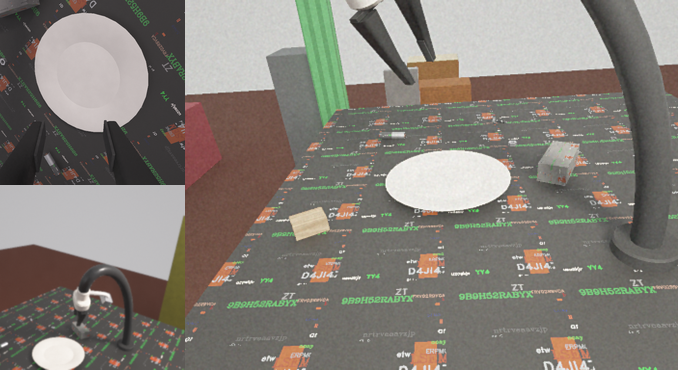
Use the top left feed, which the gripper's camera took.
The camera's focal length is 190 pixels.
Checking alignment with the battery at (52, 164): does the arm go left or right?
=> left
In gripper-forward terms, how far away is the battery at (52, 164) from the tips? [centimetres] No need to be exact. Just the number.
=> 26
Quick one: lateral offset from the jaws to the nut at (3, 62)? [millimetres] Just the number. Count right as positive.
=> -180
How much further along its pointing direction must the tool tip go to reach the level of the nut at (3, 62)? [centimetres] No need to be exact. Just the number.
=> 36
